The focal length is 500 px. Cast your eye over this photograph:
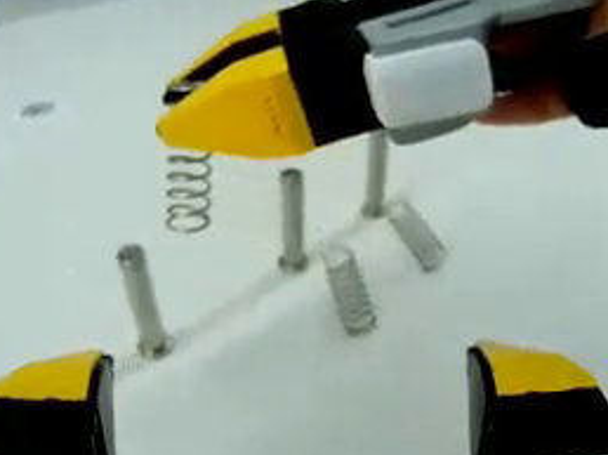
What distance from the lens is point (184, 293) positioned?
0.256 meters

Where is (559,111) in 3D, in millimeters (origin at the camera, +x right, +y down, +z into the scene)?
(96, -39, 166)

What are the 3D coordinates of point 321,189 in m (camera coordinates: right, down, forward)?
(0.012, -0.025, 0.338)

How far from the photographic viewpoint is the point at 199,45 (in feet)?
2.063

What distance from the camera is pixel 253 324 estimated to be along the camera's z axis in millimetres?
239

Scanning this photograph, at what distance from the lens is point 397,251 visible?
0.285 m

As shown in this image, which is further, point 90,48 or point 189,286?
point 90,48

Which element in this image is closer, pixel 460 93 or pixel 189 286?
pixel 460 93

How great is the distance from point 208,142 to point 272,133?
0.020 m

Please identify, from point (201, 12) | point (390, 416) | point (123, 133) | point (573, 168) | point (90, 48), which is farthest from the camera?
point (201, 12)

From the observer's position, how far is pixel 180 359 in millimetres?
220

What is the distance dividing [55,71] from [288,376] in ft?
1.715

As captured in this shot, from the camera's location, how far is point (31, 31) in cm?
75.9

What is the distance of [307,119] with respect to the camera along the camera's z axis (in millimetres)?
130

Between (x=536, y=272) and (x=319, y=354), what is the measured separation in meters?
0.132

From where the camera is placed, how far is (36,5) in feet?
5.876

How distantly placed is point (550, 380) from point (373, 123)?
80 mm

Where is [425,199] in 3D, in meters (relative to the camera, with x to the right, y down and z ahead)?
(0.080, -0.017, 0.326)

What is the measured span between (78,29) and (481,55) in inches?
32.05

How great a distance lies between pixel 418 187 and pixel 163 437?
23.2 cm

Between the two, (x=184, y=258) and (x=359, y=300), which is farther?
(x=184, y=258)

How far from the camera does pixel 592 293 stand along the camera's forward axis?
243 millimetres

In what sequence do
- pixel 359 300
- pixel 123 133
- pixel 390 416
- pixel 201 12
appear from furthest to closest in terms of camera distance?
pixel 201 12
pixel 123 133
pixel 359 300
pixel 390 416
